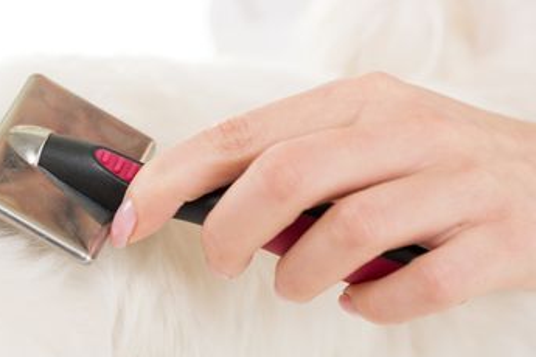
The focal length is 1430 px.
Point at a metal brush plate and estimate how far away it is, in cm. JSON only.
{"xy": [33, 185], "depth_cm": 48.2}
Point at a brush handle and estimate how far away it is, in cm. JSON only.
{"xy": [123, 169], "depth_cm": 47.1}
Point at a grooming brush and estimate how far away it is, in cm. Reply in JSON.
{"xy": [90, 177], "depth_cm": 47.0}
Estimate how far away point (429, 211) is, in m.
0.464
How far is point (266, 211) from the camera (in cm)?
45.5
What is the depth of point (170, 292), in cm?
51.4
